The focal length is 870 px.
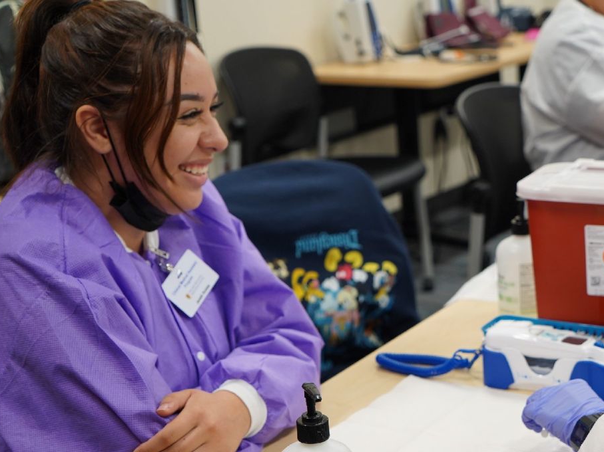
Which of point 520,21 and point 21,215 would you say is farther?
point 520,21

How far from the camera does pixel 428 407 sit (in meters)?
1.24

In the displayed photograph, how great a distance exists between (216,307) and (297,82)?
2.44 meters

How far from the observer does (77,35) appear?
1.24m

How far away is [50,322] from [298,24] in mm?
3178

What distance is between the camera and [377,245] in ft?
6.31

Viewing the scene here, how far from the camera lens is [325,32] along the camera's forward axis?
13.9 ft

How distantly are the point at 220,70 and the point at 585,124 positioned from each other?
1579 mm

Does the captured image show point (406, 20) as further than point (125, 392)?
Yes

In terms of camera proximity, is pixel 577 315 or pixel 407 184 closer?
pixel 577 315

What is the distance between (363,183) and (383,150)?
2.72 meters

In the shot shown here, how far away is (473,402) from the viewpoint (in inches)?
49.1

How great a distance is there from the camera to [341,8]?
161 inches

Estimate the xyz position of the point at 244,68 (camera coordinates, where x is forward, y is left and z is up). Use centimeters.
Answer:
(360, 24, 65)

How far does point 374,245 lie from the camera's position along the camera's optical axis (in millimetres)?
1920

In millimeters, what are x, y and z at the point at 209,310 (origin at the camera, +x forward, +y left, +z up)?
(1373, 145, -132)

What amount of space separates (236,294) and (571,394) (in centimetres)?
55

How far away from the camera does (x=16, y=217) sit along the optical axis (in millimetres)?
1185

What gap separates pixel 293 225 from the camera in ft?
6.16

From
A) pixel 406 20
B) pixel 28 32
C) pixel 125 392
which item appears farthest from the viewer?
pixel 406 20

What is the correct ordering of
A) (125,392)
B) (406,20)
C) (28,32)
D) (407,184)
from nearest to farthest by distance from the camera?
(125,392)
(28,32)
(407,184)
(406,20)

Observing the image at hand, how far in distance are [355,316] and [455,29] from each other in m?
2.77

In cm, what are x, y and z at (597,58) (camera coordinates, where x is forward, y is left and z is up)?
(257, -87, 50)
